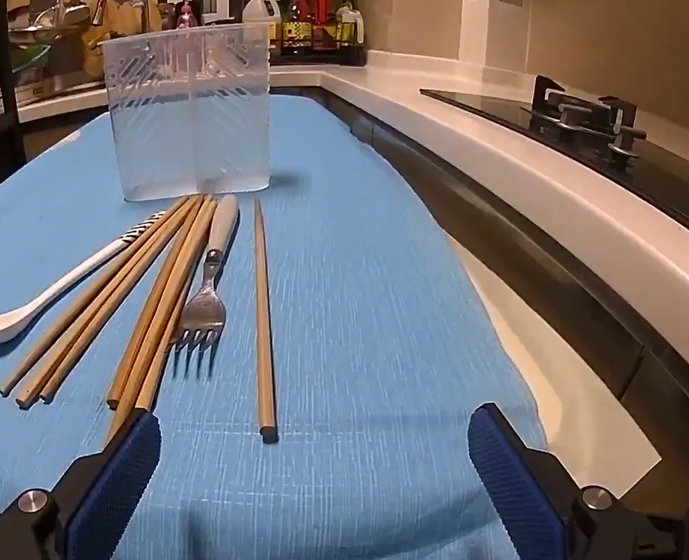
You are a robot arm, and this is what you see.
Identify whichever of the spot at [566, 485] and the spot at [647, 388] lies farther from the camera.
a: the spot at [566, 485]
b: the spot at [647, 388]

b

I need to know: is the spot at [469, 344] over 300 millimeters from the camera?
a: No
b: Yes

a

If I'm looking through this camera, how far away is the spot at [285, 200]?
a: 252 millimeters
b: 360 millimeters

b

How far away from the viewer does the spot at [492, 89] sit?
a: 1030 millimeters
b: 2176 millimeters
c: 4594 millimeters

a

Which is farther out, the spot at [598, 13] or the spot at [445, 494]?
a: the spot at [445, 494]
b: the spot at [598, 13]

b

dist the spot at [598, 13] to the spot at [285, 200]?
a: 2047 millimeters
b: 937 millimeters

b

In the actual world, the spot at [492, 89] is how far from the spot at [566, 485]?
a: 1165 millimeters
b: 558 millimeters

a

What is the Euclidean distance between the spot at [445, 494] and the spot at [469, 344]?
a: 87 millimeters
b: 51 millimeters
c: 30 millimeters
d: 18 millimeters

a

